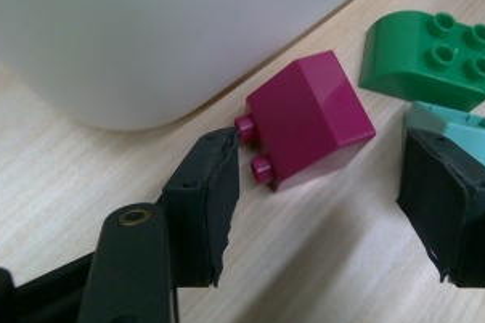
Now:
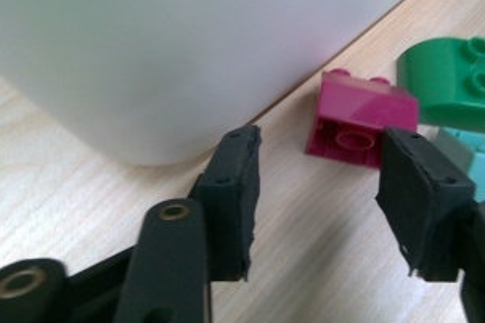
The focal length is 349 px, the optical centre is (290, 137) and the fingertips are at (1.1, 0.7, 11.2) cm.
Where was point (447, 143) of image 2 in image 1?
[421, 114]
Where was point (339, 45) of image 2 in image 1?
[312, 21]
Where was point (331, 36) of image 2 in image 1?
[302, 13]
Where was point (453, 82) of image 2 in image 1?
[415, 53]
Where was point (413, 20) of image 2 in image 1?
out of view
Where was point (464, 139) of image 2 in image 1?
[437, 112]
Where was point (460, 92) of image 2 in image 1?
[420, 63]
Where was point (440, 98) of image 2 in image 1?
[402, 67]
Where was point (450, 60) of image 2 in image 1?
[415, 32]
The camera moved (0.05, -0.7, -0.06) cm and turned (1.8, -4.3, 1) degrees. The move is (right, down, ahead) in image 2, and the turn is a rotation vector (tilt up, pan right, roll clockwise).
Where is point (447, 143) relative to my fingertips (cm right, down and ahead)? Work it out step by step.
Same point in image 1: (421, 114)
Lens distortion: small
Corrected for the turn = (421, 114) rotated by (-1.8, 4.3, -1) degrees = (451, 122)
Disparity in y = 122 - 143 = -21 px
Pixels from centre = 122 - 137 = -15 px
Depth = (focal length × move down - pixels from centre × move ahead) / disparity = (349 × (-0.7) - (-15) × (-0.06)) / (-21) = (-244.3 - 0.9) / (-21) = -245.2 / (-21) = 11.7 cm
Right of the camera = (x - centre x) × depth / focal length = (447 - 290) × 11.7 / 349 = 5.3 cm
Down from the camera = (y - centre y) × depth / focal length = (143 - 137) × 11.7 / 349 = 0.2 cm
From the fingertips = (right, down, depth) - fingertips = (5.3, 0.2, 11.7) - (1.1, 0.7, 11.2) = (4.2, -0.5, 0.5) cm
Is that point where the fingertips would close? maybe
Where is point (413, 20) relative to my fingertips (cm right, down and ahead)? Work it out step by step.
Same point in image 1: out of view, so can't triangulate
Estimated depth ≈ 16.8 cm
Right of the camera = (x - centre x) × depth / focal length = (413 - 290) × 16.8 / 349 = 5.9 cm
Down from the camera = (y - centre y) × depth / focal length = (20 - 137) × 16.8 / 349 = -5.6 cm
From the fingertips = (right, down, depth) - fingertips = (5.9, -5.6, 16.8) - (1.1, 0.7, 11.2) = (4.8, -6.3, 5.6) cm
Is that point where the fingertips would close? no
